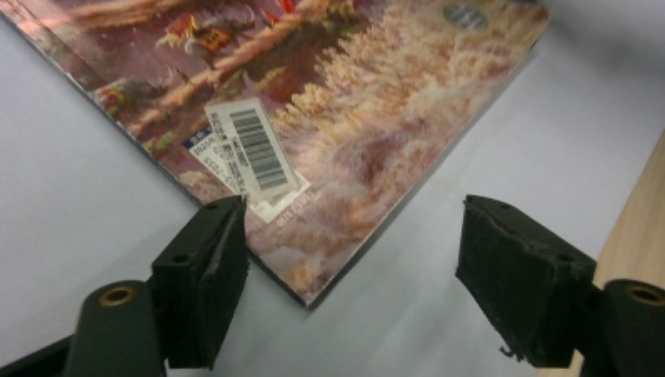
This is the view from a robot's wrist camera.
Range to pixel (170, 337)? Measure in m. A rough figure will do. About 0.06 m.
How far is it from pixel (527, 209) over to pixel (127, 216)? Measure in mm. They're about 141 mm apart.
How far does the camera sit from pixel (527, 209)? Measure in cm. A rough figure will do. Estimated at 14 cm.
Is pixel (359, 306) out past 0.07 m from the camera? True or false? true
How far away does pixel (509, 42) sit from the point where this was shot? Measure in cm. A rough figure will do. Approximately 18 cm.
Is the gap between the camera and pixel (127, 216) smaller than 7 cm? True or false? false
